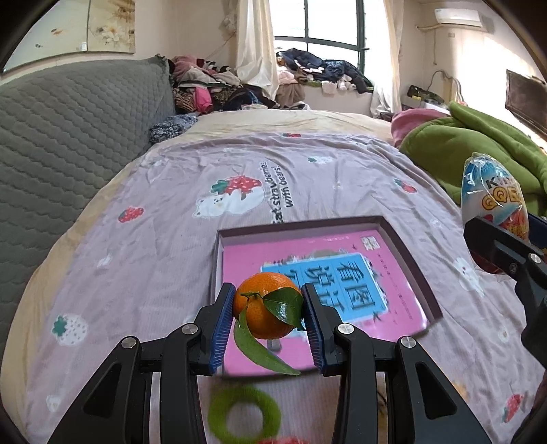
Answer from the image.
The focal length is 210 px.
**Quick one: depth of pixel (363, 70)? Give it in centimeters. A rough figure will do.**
232 cm.

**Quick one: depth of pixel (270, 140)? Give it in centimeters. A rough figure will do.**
70 cm.

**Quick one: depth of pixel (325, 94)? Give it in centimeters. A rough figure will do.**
218 cm.

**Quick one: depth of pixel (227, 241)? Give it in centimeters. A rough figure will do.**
35 cm.

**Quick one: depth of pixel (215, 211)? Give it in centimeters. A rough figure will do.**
41 cm.

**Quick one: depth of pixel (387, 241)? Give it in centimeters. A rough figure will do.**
34 cm.

